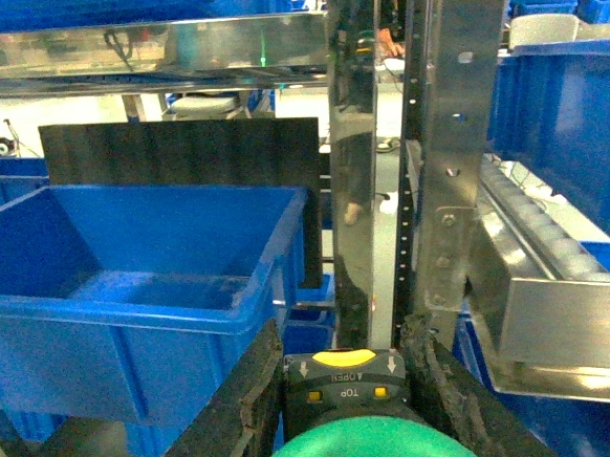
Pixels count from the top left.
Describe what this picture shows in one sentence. A wrist or gripper camera looks past dark gripper fingers and a rounded green shape at the bottom edge toward a large open blue bin, shiny metal posts and a roller conveyor.
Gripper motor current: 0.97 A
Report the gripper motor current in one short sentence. The gripper motor current is 0.97 A.
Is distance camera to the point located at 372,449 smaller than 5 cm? No
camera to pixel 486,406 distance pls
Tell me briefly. Approximately 6.9 cm.
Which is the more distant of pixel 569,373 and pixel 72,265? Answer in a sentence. Pixel 72,265 is deeper.
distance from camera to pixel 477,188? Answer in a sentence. It's 42.1 cm away.
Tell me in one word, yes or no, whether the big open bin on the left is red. No
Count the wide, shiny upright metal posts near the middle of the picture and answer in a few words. Two metal posts
